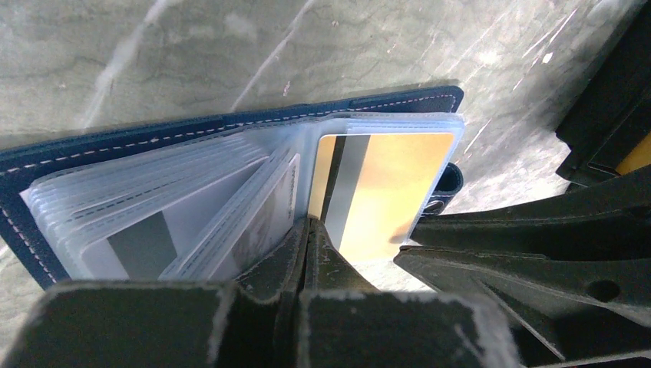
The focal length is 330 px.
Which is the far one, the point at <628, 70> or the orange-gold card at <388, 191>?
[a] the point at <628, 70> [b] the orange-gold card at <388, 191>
[a] the point at <628, 70>
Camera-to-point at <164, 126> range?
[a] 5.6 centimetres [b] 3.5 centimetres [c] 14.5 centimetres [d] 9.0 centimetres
[d] 9.0 centimetres
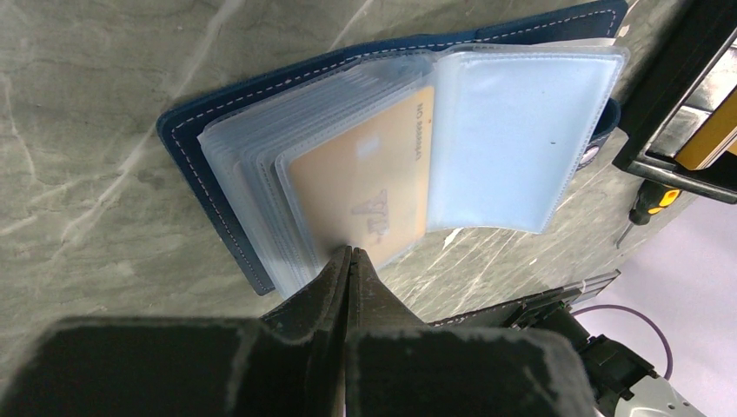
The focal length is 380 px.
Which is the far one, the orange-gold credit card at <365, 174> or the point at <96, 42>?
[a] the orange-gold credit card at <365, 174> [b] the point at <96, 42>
[a] the orange-gold credit card at <365, 174>
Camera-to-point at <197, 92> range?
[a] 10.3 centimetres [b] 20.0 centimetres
[a] 10.3 centimetres
